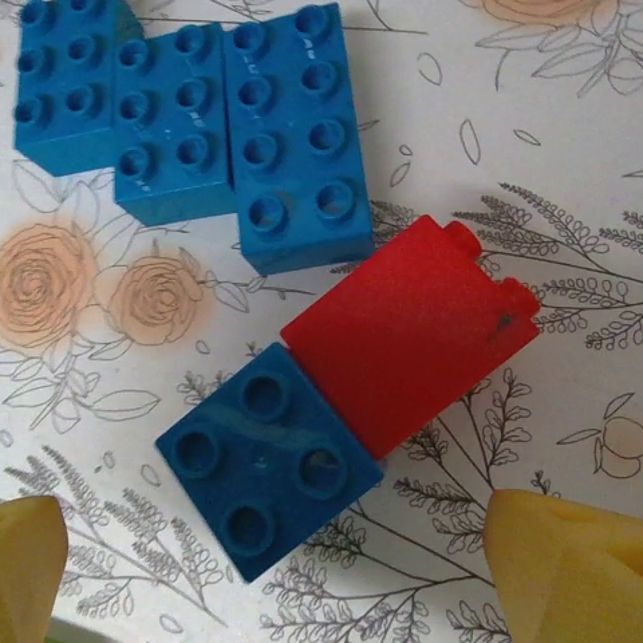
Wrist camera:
After rotating the image 180 degrees, does the blue lego located at (299, 180) appear to the left of the red lego located at (418, 324)?

no

From which side of the photo should a sideways-moving cover start so that the red lego located at (418, 324) stays visible longer than the blue brick located at (263, 456), left or right?

left

